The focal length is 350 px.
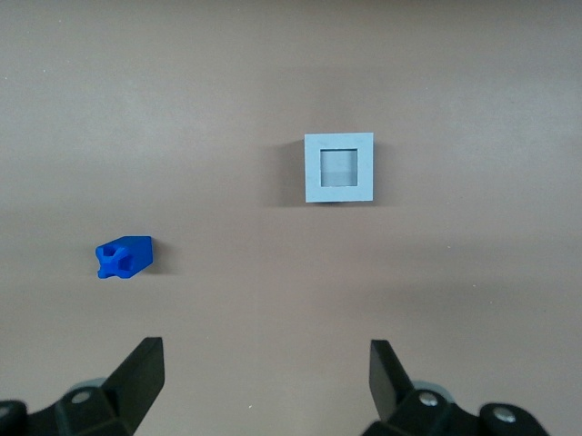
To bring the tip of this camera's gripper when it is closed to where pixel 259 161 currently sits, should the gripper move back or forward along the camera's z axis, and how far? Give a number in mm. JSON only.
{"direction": "forward", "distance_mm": 390}

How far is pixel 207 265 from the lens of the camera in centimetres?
57.0

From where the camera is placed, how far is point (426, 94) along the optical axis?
20.88 inches

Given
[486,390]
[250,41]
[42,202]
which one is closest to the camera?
[250,41]

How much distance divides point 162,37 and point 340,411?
676 millimetres

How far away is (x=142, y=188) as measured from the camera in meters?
0.552

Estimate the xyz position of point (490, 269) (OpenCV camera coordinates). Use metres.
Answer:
(0.320, 0.083, 0.570)

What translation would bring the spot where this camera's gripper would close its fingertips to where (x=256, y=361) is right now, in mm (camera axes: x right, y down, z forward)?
(-55, 191, 439)

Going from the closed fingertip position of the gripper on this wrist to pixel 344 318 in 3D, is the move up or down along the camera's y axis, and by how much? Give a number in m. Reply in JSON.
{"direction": "down", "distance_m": 0.113}

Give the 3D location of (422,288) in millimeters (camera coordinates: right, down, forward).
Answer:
(209, 115, 574)

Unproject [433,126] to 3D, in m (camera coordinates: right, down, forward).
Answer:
(0.213, -0.142, 0.537)

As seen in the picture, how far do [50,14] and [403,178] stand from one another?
586mm

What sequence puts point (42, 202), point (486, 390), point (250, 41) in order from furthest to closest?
point (486, 390) → point (42, 202) → point (250, 41)

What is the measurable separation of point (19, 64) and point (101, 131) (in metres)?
0.154

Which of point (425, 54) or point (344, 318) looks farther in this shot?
point (344, 318)

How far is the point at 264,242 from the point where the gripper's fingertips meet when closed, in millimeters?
411

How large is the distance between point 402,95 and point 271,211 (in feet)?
0.878

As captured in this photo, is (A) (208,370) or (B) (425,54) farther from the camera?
(A) (208,370)

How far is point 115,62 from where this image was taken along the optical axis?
1.725 ft

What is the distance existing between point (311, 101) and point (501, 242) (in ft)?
1.246

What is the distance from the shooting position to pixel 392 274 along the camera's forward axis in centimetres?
57.1

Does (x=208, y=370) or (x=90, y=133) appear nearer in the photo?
(x=90, y=133)

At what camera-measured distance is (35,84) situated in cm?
53.0

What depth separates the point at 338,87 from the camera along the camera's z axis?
20.84 inches

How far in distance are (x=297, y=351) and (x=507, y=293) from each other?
1.188 ft

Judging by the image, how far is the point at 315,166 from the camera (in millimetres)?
466

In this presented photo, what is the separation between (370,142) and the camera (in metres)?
0.461
